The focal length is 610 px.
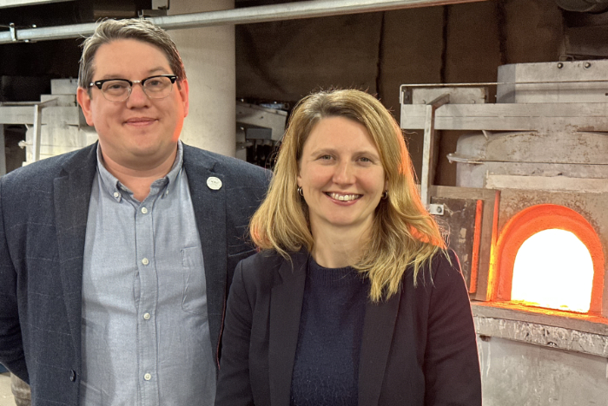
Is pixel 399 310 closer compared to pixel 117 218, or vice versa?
pixel 399 310

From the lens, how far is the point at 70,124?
4.51 m

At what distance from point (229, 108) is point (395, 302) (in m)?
2.57

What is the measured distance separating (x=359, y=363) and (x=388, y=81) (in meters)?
2.76

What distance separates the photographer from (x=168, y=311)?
1.80 meters

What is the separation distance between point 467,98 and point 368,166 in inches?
72.2

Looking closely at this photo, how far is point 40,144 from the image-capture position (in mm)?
4641

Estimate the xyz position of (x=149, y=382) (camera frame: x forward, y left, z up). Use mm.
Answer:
(1780, 453, -528)

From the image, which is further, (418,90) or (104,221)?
(418,90)

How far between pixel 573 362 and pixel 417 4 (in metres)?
1.88

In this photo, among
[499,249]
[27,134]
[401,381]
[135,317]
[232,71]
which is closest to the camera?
[401,381]

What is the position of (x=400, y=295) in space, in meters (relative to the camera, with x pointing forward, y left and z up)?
(1.51, -0.24, -0.23)

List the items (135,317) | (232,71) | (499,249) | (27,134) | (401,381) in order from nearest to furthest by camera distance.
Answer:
(401,381)
(135,317)
(499,249)
(232,71)
(27,134)

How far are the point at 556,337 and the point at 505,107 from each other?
116cm

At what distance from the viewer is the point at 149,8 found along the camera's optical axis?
420cm

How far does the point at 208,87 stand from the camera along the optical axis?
370 cm

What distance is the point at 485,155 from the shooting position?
310cm

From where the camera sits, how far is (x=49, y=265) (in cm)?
182

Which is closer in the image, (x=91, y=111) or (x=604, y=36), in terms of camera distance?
(x=91, y=111)

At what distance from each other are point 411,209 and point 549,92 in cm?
170

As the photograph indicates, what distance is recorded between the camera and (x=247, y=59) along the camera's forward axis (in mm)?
4426

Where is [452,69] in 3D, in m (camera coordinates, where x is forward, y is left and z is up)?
(3.71, -0.91, 0.82)

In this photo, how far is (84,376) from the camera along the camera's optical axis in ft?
5.98
